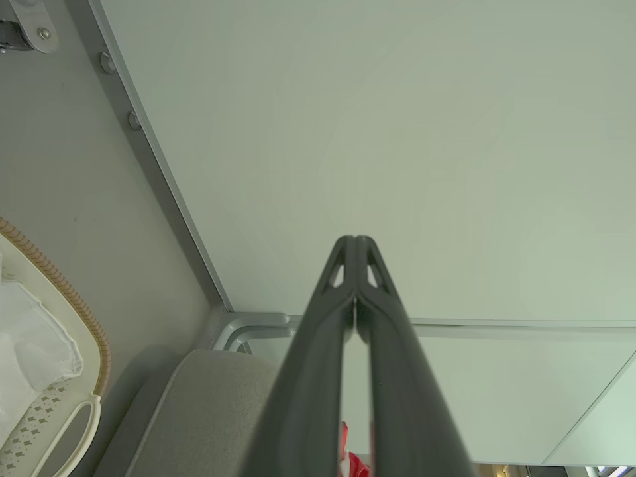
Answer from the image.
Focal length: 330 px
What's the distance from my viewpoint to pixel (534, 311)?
It's 74.3 cm away.
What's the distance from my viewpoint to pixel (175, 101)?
It's 56.5 cm away.
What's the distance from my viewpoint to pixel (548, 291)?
It's 69.4 cm away.
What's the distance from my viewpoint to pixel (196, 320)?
It's 88.1 cm away.
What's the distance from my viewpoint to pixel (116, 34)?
It's 51.0 cm away.
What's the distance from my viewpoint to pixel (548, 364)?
It's 84.8 cm away.
